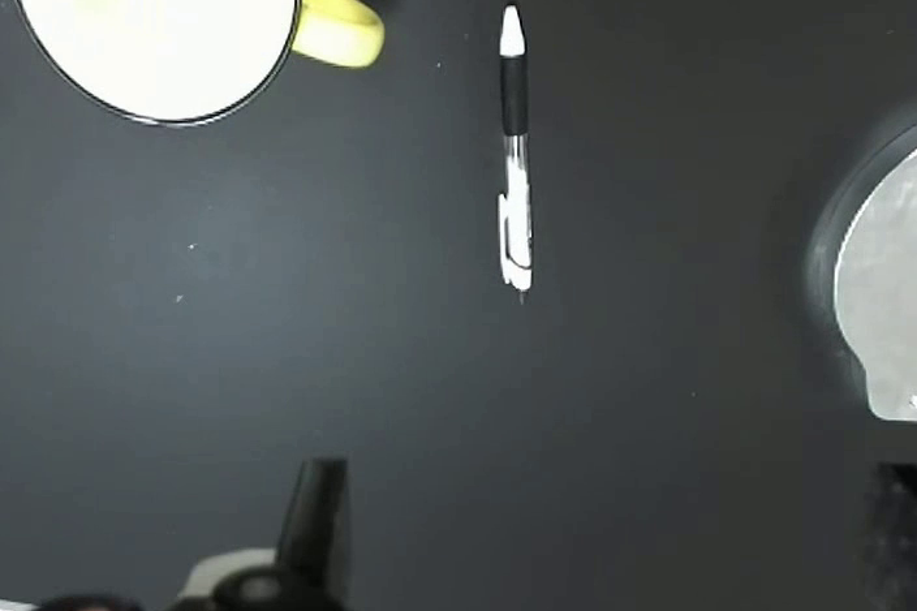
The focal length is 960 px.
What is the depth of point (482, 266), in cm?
46.9
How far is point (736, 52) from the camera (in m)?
0.42
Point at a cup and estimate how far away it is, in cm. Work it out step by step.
Location: (164, 14)
Endpoints: (24, 17), (378, 17)
Size in pixels = 378 - 24 = 354 px
True size ≈ 12.8 cm
Distance = focal length · true size / size in pixels = 960 · 12.8 / 354 = 34.7 cm
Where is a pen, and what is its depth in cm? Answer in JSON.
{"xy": [515, 155], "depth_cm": 43.4}
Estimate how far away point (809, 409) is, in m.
0.53
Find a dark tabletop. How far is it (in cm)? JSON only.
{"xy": [50, 300], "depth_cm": 46.4}
